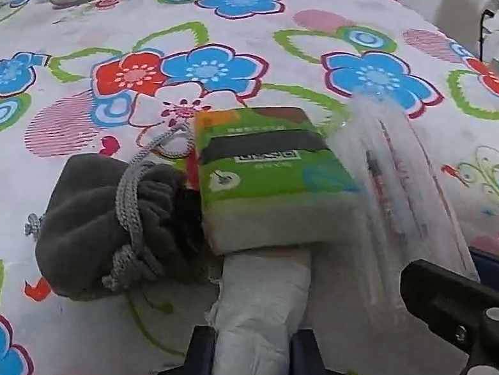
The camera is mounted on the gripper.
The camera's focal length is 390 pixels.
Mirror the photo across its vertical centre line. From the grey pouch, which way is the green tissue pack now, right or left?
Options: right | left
left
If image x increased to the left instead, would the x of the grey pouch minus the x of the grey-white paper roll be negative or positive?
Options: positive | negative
positive
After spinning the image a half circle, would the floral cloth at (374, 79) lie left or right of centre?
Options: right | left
left
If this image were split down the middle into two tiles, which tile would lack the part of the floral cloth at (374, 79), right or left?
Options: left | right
left
